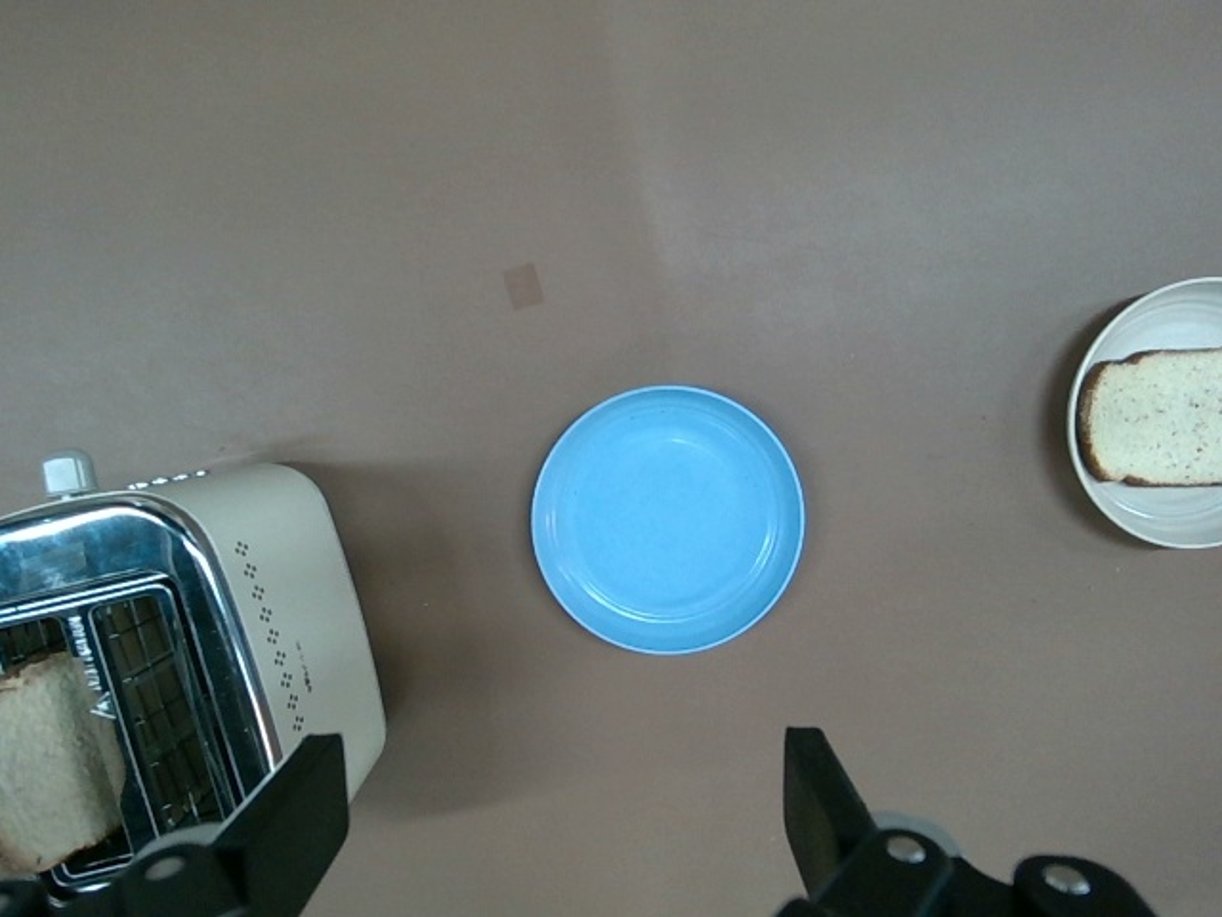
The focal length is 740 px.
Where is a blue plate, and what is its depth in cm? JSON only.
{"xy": [669, 516], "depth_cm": 55.1}
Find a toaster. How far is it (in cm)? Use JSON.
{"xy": [201, 597], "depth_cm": 37.6}
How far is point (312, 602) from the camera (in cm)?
47.1
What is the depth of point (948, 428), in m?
0.557
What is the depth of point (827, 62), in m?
0.528
